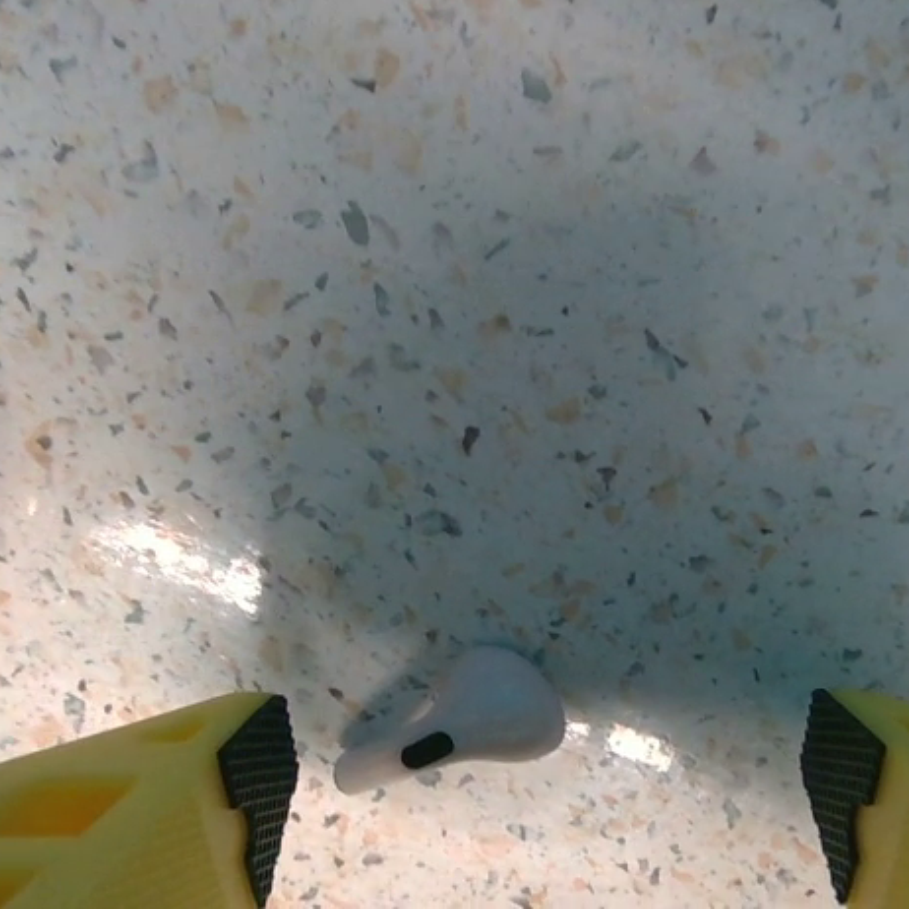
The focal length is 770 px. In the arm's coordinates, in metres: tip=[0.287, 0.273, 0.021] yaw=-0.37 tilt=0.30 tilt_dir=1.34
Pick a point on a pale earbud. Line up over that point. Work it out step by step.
Pale earbud: pixel (455, 719)
Spot straight below the gripper: (548, 718)
Offset right in the picture ≈ -0.011 m
Offset up in the picture ≈ 0.001 m
Picture right, in the arm's axes = (cos(yaw), sin(yaw)) = (cos(-0.37), sin(-0.37)) = (0.932, -0.362)
Picture up, in the arm's axes = (-sin(yaw), cos(yaw)) = (0.362, 0.932)
Move = offset right * picture right + offset up * picture up = -0.011 * (0.932, -0.362) + 0.001 * (0.362, 0.932) = (-0.010, 0.005) m
New position = tip + move = (0.287, 0.273) + (-0.010, 0.005) = (0.277, 0.278) m
Length of the move = sqrt((-0.010)^2 + 0.005^2) = 0.011 m
Lined up already (within 0.02 m)? 0.011 < 0.02, so yes
